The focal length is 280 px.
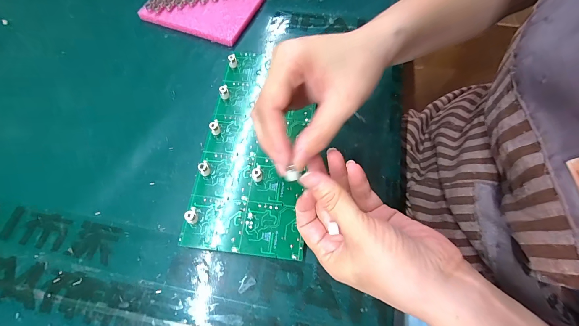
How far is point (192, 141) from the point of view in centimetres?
29.7

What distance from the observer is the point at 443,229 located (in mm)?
316

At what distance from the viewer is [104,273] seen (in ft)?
0.80

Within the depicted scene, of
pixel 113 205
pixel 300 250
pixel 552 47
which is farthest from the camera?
pixel 113 205

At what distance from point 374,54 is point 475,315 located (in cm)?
17.2

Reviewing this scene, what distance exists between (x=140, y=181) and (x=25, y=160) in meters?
0.13

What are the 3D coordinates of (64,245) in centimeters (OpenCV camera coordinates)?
(-20.4, 7.5, 25.4)

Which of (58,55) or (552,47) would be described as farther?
(58,55)

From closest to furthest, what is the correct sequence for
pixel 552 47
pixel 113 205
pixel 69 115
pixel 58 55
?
pixel 552 47, pixel 113 205, pixel 69 115, pixel 58 55

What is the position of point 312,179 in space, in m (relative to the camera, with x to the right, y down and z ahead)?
(0.015, 0.011, 0.189)

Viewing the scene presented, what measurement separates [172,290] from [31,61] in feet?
1.12

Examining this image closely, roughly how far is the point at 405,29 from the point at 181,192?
242 millimetres

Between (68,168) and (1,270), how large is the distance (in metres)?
0.10

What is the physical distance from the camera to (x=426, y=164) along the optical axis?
39.8 cm

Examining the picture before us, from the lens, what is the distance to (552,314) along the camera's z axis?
0.849ft

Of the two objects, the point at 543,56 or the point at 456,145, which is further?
the point at 456,145

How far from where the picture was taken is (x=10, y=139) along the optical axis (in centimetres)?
30.7

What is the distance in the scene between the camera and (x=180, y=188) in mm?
275

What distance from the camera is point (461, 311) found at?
0.16 m

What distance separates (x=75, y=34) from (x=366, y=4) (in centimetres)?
39.0

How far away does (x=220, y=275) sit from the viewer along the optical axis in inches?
9.53

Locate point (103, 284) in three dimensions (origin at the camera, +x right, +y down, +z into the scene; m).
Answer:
(-0.159, 0.104, 0.240)
